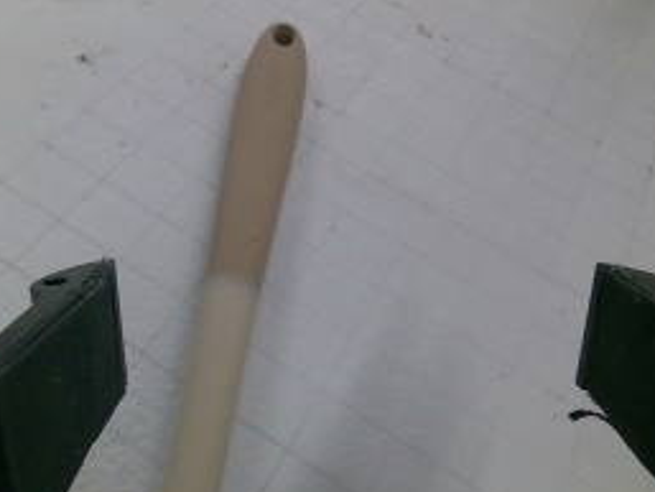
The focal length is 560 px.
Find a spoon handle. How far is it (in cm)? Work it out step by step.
Location: (248, 230)
Edges: (201, 292), (257, 303)
Apparent size = sqrt((257 - 201)**2 + (303 - 292)**2) = 57 px
Real size ~ 1.7 cm
Depth = focal length * real size / apparent size = 560 * 1.7 / 57 = 16.7 cm
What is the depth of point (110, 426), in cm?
14.4
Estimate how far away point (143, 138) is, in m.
0.192
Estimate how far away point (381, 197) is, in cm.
19.6
